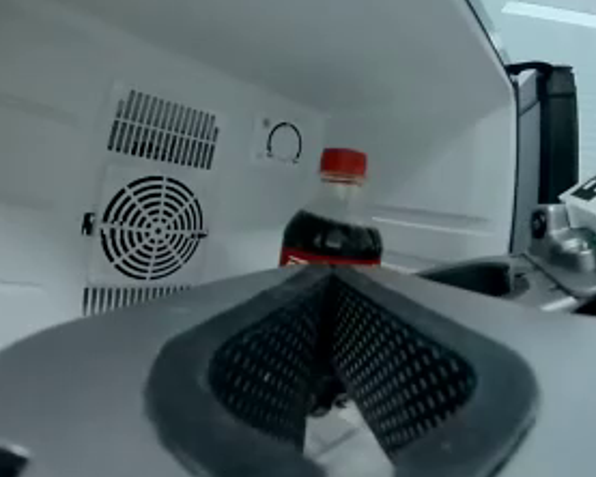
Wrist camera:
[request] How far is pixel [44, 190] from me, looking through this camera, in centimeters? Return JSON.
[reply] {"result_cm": 18.9}
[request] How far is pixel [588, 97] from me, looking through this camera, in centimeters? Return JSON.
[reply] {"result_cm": 51.9}
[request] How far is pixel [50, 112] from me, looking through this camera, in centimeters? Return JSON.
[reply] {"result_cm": 17.6}
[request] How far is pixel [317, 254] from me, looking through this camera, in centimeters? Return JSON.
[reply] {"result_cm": 19.4}
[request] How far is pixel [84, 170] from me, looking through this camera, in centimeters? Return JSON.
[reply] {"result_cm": 20.4}
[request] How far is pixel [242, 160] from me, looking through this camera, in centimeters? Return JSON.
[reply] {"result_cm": 29.1}
